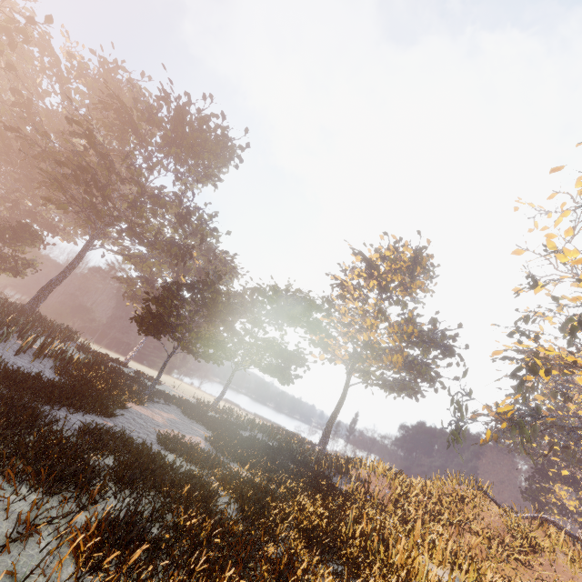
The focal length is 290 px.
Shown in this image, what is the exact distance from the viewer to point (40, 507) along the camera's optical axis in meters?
4.70

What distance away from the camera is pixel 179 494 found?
299 inches

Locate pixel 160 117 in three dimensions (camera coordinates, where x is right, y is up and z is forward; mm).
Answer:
(-12178, 16166, 27156)

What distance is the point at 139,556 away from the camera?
4586 millimetres

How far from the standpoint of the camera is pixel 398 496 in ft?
64.3

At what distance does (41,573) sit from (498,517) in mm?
26203

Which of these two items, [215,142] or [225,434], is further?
[215,142]

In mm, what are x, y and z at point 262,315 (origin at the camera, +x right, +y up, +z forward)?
(-3535, -2973, 35906)

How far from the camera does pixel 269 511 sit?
356 inches

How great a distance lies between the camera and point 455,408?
2297 cm

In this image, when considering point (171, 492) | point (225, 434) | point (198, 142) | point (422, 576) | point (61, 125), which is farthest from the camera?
point (61, 125)

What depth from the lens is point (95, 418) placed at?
1050cm

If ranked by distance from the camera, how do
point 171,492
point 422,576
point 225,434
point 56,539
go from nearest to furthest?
1. point 56,539
2. point 171,492
3. point 422,576
4. point 225,434

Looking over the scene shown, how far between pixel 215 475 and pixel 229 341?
10.6 meters

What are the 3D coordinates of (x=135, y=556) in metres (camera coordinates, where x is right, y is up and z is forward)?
(-2.34, -3.97, 4.36)

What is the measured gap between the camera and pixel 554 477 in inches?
1895

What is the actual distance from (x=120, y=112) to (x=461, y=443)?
41421mm

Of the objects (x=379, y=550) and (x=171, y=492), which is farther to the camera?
(x=379, y=550)

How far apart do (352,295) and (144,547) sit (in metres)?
45.8

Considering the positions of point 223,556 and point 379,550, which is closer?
point 223,556

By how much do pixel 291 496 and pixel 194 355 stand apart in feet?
34.5

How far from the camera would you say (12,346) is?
1473 centimetres

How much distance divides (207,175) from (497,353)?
107ft
